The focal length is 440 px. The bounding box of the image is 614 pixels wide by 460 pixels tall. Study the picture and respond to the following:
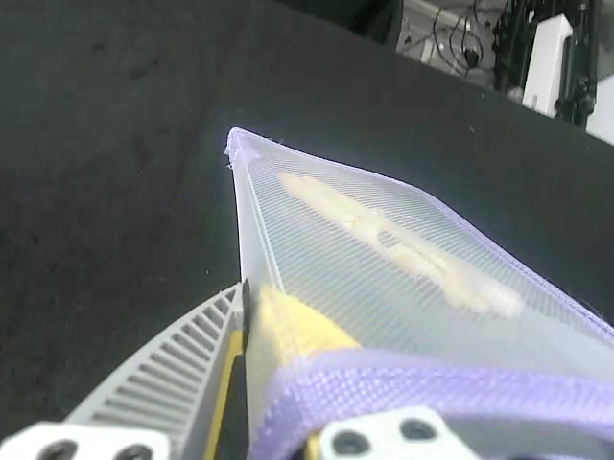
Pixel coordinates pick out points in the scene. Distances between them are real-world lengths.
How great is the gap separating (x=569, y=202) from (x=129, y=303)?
1.124 feet

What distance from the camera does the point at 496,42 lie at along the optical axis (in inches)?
56.03

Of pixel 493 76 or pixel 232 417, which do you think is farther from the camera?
pixel 493 76

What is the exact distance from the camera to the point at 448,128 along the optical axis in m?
0.349

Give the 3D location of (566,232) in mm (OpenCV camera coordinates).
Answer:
(214, 7, 348)

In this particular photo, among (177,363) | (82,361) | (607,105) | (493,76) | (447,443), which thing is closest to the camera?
(447,443)

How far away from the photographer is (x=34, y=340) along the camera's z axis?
270mm

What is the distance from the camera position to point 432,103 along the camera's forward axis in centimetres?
35.1

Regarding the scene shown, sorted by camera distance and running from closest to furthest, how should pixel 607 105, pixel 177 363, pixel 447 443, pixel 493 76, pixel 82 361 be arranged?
1. pixel 447 443
2. pixel 177 363
3. pixel 82 361
4. pixel 607 105
5. pixel 493 76

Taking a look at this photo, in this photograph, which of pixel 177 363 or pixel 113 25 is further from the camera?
pixel 113 25

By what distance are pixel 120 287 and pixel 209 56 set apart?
0.179m

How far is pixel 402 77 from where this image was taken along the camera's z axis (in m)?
0.351

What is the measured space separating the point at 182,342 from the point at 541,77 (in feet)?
4.589

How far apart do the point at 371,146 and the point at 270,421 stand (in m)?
0.274

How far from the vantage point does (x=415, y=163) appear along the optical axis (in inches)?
13.30

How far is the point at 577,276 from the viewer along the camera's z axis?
0.342 metres

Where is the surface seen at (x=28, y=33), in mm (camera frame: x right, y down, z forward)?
(-189, -135, 307)

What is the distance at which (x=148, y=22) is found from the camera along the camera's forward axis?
323 mm

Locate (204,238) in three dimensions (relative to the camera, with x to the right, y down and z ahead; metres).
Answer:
(-0.063, 0.010, 0.300)

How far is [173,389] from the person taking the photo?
8.8 centimetres

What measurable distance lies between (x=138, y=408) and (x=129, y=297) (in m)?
0.216

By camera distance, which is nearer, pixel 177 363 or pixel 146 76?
pixel 177 363

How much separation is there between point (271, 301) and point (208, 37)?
0.267 m
